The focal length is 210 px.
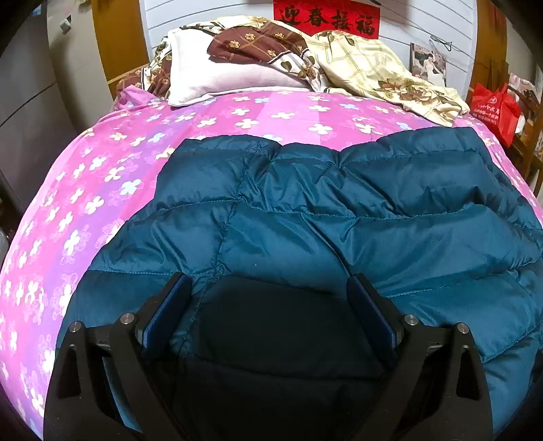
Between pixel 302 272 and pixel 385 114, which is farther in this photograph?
pixel 385 114

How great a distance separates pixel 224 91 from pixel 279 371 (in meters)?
0.59

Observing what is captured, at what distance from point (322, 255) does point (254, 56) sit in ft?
1.83

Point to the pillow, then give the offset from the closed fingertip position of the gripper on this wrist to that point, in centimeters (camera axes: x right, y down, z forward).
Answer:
[217, 75], offset (-13.3, -42.2, 31.0)

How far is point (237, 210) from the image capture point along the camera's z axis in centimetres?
14.0

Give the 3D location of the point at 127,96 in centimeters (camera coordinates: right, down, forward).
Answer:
(-47.6, -42.8, 49.3)

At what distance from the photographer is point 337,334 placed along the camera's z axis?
0.09 metres

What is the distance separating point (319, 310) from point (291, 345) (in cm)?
2.4

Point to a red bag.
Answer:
(495,109)

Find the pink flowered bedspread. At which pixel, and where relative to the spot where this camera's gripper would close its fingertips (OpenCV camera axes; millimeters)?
[101, 176], offset (-301, -118, 154)

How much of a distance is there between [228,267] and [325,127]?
0.30 metres

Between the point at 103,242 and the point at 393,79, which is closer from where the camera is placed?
the point at 103,242

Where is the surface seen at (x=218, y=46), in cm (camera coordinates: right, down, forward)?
(-12.8, -45.3, 38.8)

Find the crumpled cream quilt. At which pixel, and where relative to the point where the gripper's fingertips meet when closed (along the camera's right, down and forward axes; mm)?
(383, 75), offset (434, -588, 421)

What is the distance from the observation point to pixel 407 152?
5.18 inches

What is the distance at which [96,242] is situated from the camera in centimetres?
19.3

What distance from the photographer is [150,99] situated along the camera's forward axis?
52.8 centimetres

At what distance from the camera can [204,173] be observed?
0.511 ft

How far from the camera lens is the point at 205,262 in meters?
0.12

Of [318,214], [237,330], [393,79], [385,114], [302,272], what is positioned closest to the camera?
[237,330]

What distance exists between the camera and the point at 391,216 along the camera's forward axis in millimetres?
121
